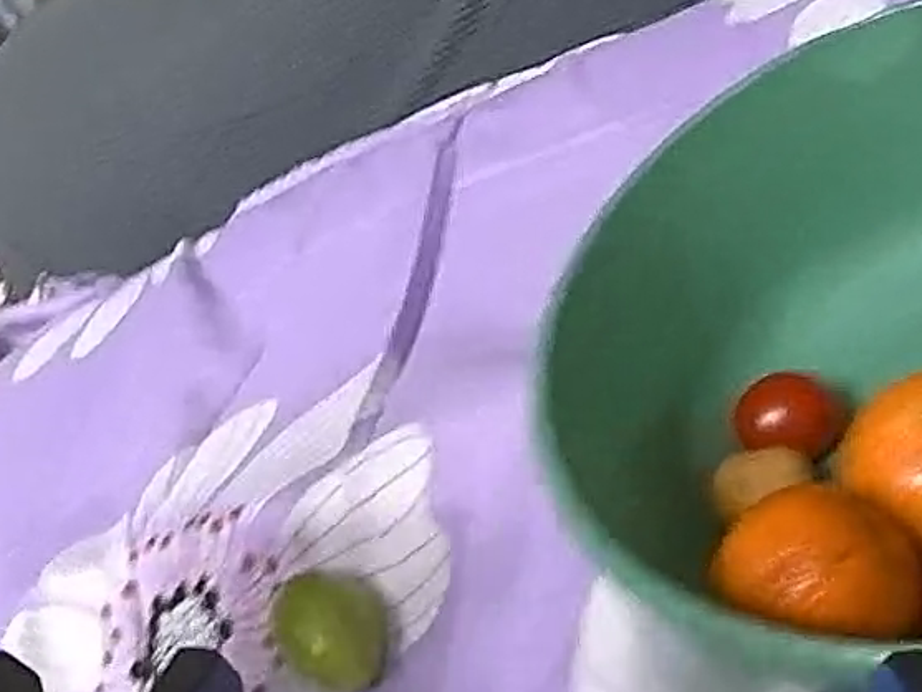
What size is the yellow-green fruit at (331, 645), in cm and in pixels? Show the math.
Real size ≈ 3.5 cm
Edge pixels: (331, 575), (331, 689)
Size in the image = 689 - 575 = 114 px
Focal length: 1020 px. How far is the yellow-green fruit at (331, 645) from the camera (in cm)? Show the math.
Distance = focal length · real size / size in the image = 1020 · 3.5 / 114 = 31.3 cm
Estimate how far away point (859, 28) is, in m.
0.268
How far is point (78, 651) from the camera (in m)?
0.365
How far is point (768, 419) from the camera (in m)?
0.265
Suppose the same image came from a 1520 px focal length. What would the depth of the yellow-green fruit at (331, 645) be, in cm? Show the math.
Distance = focal length · real size / size in the image = 1520 · 3.5 / 114 = 46.7 cm
